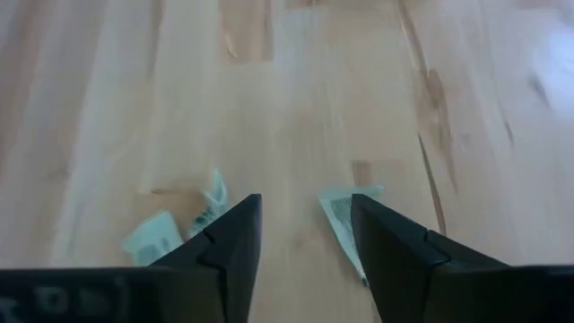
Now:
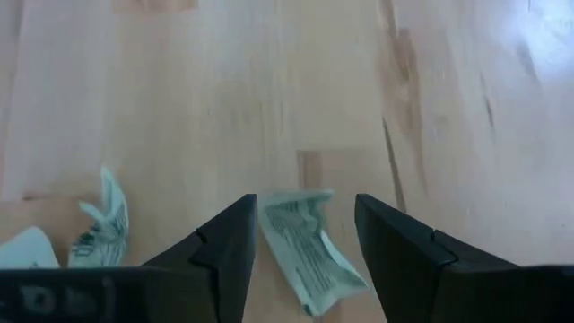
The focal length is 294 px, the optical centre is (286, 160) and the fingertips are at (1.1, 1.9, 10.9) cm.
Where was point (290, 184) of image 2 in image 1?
[347, 184]
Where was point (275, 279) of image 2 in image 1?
[338, 258]
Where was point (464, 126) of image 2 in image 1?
[487, 142]
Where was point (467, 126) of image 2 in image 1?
[490, 142]
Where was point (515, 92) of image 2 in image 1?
[530, 116]
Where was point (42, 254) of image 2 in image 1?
[169, 232]
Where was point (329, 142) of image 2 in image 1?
[376, 153]
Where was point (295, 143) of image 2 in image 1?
[349, 155]
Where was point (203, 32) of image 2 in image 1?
[278, 75]
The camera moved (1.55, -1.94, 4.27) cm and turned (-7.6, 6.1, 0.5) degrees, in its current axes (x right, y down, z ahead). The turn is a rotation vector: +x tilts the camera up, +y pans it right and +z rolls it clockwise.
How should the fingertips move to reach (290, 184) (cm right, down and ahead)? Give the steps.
Same point in image 1: (347, 184)
Lens distortion: small
Without the rotation = (347, 184) rotated by (7.6, -6.1, -0.5) degrees = (315, 144)
Parallax in y = 144 - 184 = -40 px
Pixels from centre = 144 - 160 = -16 px
Depth = (focal length * move down - pixels from centre * move ahead) / parallax = (294 * (-1.94) - (-16) * 4.27) / (-40) = (-570.36 - (-68.32)) / (-40) = -502.04 / (-40) = 12.6 cm
Right of the camera = (x - centre x) * depth / focal length = (290 - 286) * 12.6 / 294 = 0.2 cm
Down from the camera = (y - centre y) * depth / focal length = (184 - 160) * 12.6 / 294 = 1.0 cm
From the fingertips = (right, down, depth) - fingertips = (0.2, 1.0, 12.6) - (1.1, 1.9, 10.9) = (-0.9, -0.9, 1.7) cm
If I closed now, would that point be between the fingertips? no
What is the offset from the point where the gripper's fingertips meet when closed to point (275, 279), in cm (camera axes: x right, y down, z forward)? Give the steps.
Same point in image 1: (338, 258)
Lens distortion: small
Without the rotation = (338, 258) rotated by (7.6, -6.1, -0.5) degrees = (306, 215)
Parallax in y = 215 - 279 = -64 px
Pixels from centre = 215 - 160 = 55 px
Depth = (focal length * move down - pixels from centre * move ahead) / parallax = (294 * (-1.94) - 55 * 4.27) / (-64) = (-570.36 - 234.85) / (-64) = -805.21 / (-64) = 12.6 cm
Right of the camera = (x - centre x) * depth / focal length = (275 - 286) * 12.6 / 294 = -0.5 cm
Down from the camera = (y - centre y) * depth / focal length = (279 - 160) * 12.6 / 294 = 5.1 cm
From the fingertips = (right, down, depth) - fingertips = (-0.5, 5.1, 12.6) - (1.1, 1.9, 10.9) = (-1.6, 3.2, 1.7) cm
If I closed now, would that point be between the fingertips? no
